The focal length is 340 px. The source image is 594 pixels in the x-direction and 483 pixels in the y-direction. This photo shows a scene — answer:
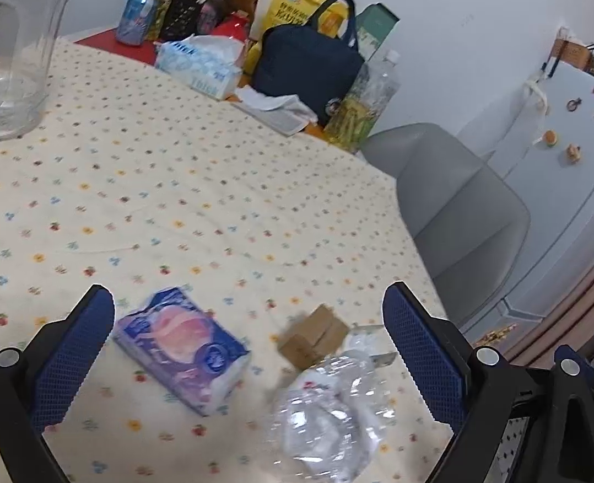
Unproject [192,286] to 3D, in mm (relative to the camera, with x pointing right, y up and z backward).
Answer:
(-76, -34, -241)

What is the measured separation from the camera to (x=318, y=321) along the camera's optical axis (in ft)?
0.817

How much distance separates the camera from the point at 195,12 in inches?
26.28

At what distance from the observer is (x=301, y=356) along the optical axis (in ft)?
0.766

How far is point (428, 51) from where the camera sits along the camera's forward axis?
94.8 cm

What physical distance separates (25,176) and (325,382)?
27.6cm

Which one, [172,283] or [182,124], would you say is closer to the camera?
[172,283]

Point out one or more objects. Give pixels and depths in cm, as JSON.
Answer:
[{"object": "purple tissue pack", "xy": [181, 348], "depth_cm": 17.9}, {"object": "dotted worktop", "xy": [136, 198], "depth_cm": 26.9}]

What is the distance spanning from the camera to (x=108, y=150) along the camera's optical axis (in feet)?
0.959

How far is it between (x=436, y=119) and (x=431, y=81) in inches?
5.93

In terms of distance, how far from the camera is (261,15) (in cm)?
75.9

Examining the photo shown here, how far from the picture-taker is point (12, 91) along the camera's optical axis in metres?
0.197

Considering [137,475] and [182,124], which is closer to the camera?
[137,475]

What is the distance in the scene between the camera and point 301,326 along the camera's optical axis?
236 millimetres

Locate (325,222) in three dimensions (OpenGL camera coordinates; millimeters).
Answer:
(35, 23, -417)

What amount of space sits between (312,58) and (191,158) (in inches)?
16.43

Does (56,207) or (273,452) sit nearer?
(273,452)

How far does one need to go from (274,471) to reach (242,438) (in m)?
0.030
